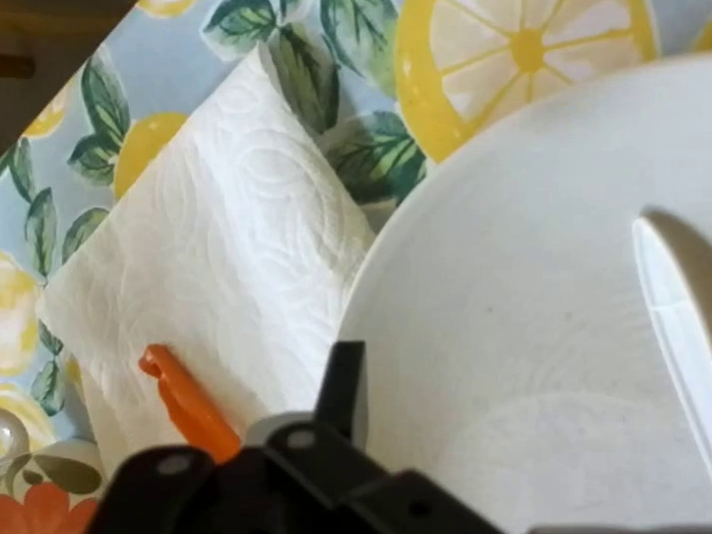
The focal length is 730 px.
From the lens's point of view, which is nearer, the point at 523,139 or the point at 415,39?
the point at 523,139

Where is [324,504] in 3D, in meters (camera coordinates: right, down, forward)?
(-0.004, 0.032, 0.100)

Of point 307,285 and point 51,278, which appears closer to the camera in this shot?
point 307,285

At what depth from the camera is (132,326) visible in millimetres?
324

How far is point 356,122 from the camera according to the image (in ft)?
0.76

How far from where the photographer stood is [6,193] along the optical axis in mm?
389

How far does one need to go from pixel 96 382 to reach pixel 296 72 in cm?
18.5

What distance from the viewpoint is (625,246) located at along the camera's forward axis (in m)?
0.17

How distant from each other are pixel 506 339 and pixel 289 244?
83 mm

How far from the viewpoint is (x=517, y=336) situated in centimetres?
19.5

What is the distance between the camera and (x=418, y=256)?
191 mm

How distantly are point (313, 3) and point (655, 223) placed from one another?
0.13 metres

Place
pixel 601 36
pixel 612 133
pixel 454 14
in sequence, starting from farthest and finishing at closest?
pixel 454 14, pixel 601 36, pixel 612 133

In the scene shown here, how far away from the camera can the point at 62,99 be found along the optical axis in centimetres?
34.3

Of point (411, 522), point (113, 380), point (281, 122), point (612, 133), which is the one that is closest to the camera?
point (411, 522)

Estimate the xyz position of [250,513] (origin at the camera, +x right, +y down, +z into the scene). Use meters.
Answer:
(-0.016, 0.038, 0.115)

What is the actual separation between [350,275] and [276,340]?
0.05m

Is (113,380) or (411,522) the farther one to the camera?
(113,380)

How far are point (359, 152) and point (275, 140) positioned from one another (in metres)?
0.03

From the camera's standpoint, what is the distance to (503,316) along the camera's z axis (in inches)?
7.63

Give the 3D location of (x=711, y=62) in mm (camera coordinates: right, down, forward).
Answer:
(66, -38, 131)

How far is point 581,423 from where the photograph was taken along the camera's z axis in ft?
0.63

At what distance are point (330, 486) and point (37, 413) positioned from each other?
350 millimetres
